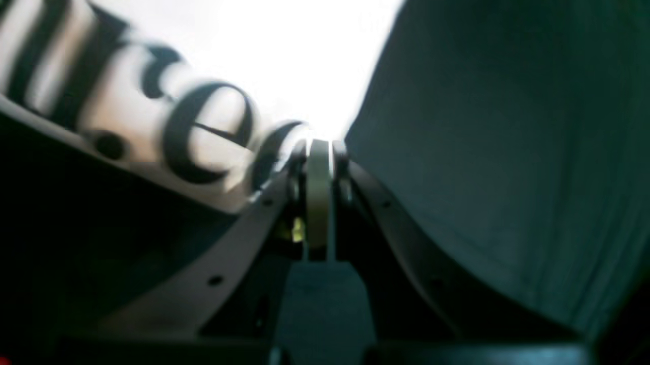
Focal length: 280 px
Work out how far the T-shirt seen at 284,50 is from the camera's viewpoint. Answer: 16.0 cm
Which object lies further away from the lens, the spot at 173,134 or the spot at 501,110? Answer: the spot at 501,110
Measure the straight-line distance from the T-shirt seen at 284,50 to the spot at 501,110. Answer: 16.8 cm
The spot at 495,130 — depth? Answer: 21.3 cm
